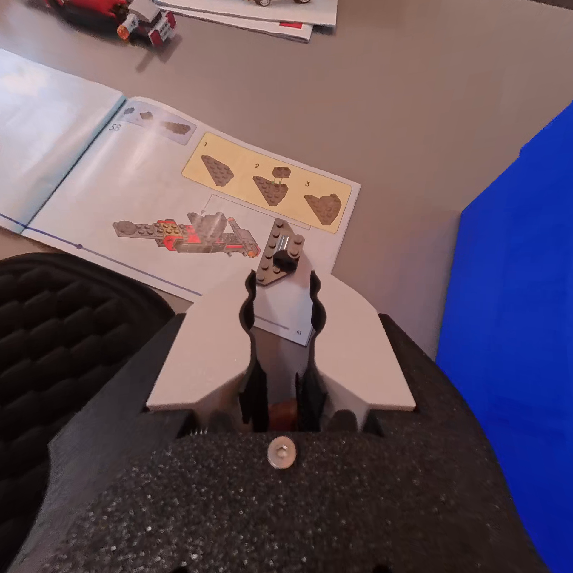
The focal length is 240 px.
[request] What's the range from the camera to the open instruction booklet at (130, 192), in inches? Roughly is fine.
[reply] 6 in
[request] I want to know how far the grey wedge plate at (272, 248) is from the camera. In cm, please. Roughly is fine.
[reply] 16 cm
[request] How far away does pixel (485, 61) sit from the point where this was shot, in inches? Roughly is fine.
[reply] 9 in
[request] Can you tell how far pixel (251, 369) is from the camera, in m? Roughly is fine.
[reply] 0.07 m
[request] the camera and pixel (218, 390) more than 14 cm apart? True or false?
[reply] false
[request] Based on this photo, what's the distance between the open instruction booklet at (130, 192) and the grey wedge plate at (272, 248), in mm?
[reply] 105 mm
